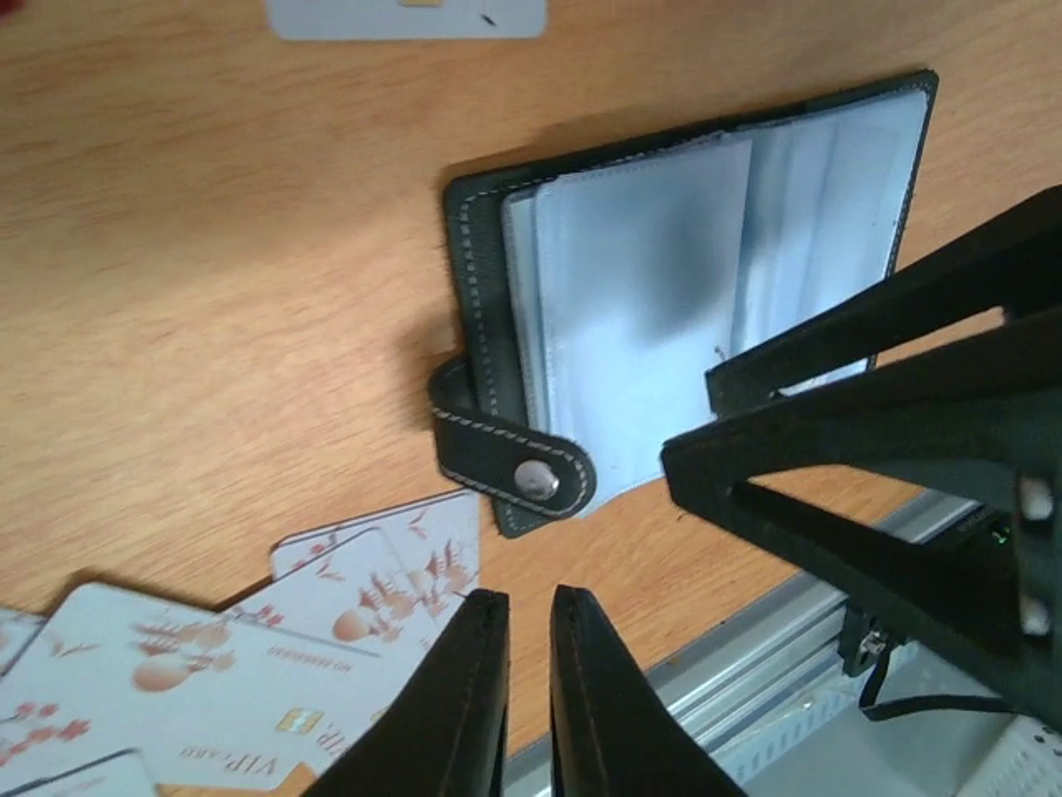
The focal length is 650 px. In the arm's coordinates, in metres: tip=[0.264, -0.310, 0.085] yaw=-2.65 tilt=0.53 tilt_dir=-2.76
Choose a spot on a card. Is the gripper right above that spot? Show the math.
Card: at (488, 25)
Where the gripper would land: (371, 402)
Offset right in the picture ≈ 0.030 m
Offset up in the picture ≈ 0.078 m
Picture right, in the arm's axes = (cos(yaw), sin(yaw)) = (cos(-2.65), sin(-2.65)) = (-0.882, -0.472)
Picture up, in the arm's axes = (-sin(yaw), cos(yaw)) = (0.472, -0.882)
Move = offset right * picture right + offset up * picture up = 0.030 * (-0.882, -0.472) + 0.078 * (0.472, -0.882) = (0.010, -0.083) m
Goal = tip + move = (0.264, -0.310) + (0.010, -0.083) = (0.274, -0.393) m
Length of the move = sqrt(0.010^2 + (-0.083)^2) = 0.084 m
Lined up (within 0.02 m)? 0.084 >= 0.02, so no
